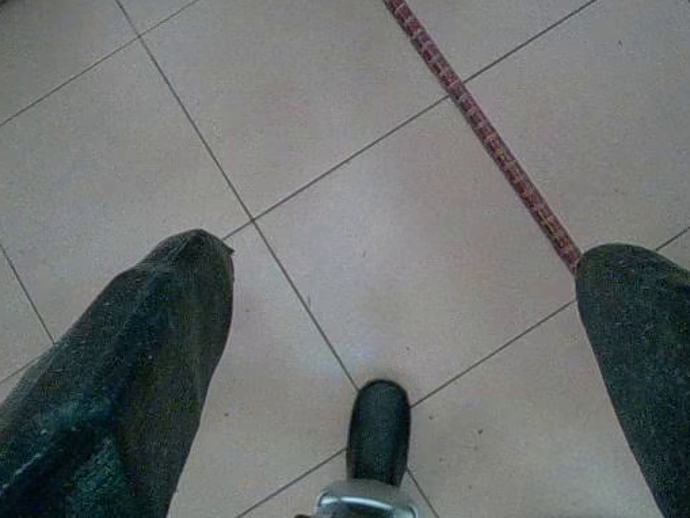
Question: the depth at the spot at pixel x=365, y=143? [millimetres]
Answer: 700 mm

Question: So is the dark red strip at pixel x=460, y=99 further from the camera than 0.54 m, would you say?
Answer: yes

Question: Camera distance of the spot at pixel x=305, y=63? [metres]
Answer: 0.712 m

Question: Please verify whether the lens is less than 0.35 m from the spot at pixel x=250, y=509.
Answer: no

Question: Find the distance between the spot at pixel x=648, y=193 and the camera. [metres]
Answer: 0.671 m

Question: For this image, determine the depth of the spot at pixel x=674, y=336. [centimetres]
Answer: 7.1 cm

